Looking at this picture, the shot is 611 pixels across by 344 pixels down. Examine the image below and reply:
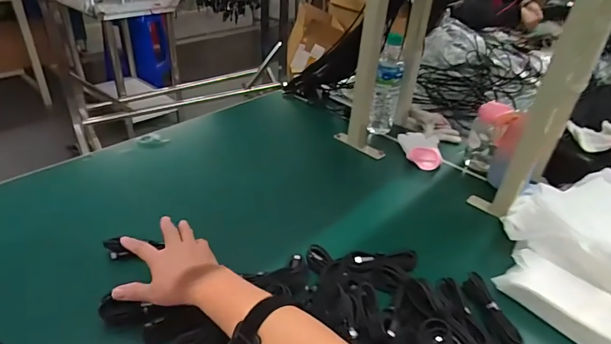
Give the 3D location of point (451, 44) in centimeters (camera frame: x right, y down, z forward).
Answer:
(50.0, -43.7, 139.0)

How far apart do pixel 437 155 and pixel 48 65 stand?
8.250ft

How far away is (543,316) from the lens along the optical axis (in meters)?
0.534

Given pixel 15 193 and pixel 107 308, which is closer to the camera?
pixel 107 308

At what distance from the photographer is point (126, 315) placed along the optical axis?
0.515 meters

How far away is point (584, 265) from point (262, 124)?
2.522 ft

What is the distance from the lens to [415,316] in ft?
1.659

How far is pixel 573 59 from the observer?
0.549m

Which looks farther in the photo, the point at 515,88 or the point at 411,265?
the point at 515,88

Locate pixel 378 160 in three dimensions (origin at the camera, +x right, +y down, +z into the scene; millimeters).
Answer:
(155, -23, 859)

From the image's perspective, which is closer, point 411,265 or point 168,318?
point 168,318

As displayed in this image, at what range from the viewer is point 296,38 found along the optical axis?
2736 mm

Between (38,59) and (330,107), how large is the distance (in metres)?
2.191

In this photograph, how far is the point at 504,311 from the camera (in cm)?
53.6

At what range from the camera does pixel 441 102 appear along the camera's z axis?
3.668 ft

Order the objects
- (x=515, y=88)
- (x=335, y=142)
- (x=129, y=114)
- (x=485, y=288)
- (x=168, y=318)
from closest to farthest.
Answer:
(x=168, y=318)
(x=485, y=288)
(x=335, y=142)
(x=515, y=88)
(x=129, y=114)

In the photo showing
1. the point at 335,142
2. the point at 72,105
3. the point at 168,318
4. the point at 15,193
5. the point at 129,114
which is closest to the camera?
the point at 168,318

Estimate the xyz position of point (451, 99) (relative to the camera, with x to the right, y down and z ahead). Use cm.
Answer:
(40.4, -20.1, 111.8)

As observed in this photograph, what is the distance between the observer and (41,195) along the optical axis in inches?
30.05

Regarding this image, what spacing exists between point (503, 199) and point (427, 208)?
12.7cm

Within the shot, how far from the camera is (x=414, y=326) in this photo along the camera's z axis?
494mm

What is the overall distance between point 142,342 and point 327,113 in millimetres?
686

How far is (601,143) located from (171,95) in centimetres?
207.6
